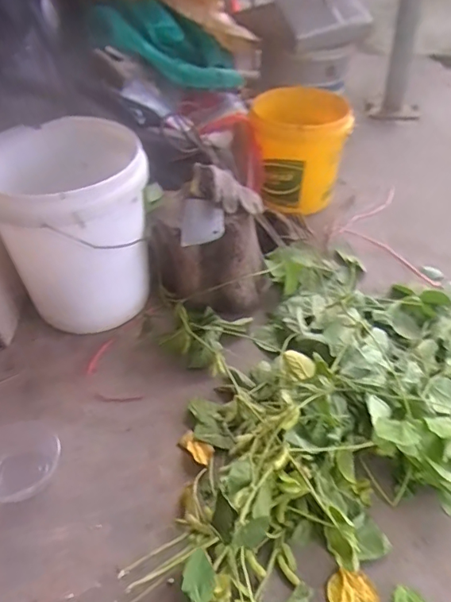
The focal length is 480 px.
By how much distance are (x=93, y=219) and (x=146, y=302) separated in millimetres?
387

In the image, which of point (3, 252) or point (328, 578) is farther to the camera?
point (3, 252)

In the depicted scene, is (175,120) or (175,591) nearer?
(175,591)

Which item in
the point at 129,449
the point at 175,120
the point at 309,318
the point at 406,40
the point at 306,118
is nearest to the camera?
the point at 129,449

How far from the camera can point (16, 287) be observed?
101.6 cm

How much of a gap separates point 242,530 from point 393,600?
25.1 cm

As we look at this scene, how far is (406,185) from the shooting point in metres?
1.493

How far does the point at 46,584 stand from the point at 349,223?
1083 mm

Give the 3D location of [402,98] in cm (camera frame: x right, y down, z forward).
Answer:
(67.9, -77.6, 183.5)

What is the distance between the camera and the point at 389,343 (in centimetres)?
101.2

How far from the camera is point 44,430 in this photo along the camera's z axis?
2.840 feet

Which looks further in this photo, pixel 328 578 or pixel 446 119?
pixel 446 119

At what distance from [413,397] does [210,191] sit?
558 mm

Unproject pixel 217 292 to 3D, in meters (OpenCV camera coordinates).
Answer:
(-0.017, -0.018, 1.052)

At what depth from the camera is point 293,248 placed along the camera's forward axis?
1.259m

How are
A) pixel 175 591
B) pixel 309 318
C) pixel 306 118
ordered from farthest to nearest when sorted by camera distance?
pixel 306 118, pixel 309 318, pixel 175 591

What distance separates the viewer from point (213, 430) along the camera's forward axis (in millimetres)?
881

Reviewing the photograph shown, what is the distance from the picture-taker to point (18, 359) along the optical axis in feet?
3.289

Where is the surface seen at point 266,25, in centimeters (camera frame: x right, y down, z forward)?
(11.8, -79.3, 138.4)

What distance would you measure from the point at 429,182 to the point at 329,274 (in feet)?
1.992

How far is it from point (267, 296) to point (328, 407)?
410 millimetres

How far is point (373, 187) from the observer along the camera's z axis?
1467 millimetres

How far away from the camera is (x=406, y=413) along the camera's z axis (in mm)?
825
